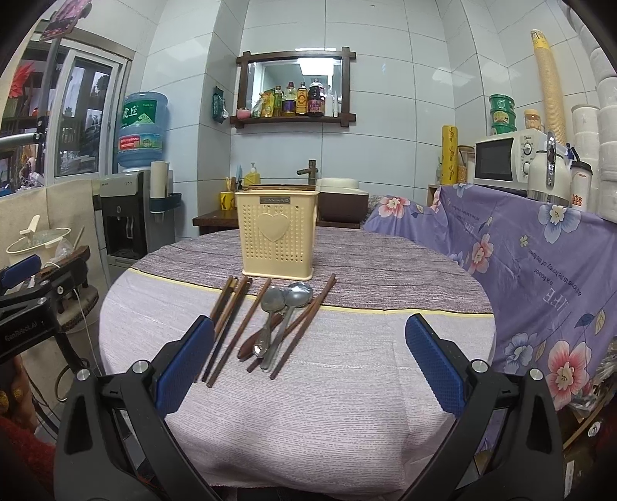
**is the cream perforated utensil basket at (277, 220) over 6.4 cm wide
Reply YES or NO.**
YES

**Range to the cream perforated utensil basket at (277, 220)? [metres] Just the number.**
0.399

